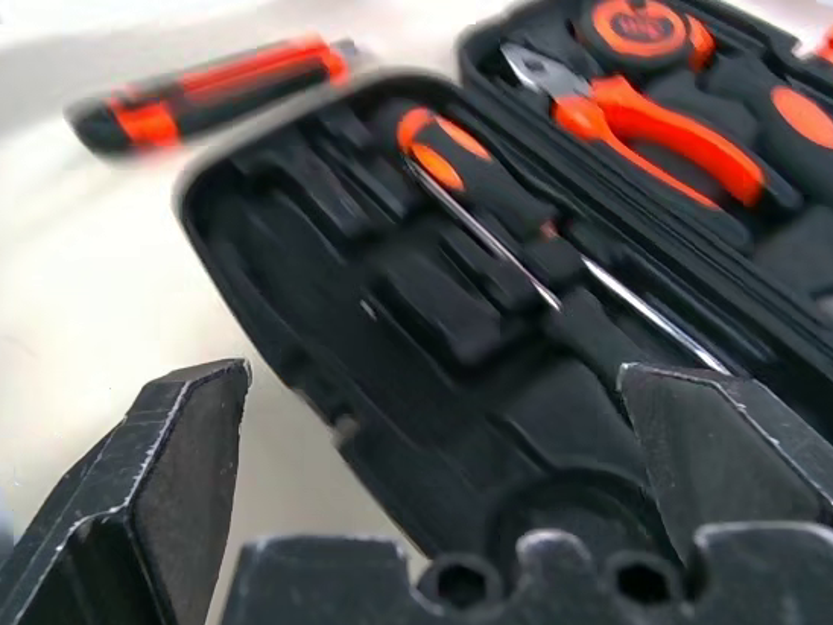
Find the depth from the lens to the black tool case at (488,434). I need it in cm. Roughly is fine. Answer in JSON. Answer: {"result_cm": 20}
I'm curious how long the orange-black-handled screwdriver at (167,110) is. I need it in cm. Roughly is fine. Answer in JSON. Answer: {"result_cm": 14}
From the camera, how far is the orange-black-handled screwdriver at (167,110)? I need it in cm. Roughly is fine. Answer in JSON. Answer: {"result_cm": 28}
